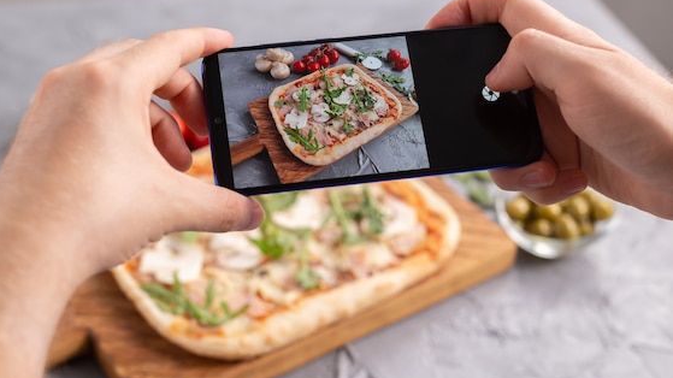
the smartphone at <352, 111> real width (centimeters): 8
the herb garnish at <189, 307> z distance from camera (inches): 34
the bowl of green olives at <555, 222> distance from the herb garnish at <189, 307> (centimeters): 27
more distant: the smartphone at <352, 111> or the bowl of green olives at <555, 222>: bowl of green olives
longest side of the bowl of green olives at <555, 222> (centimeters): 8
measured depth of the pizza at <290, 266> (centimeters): 91
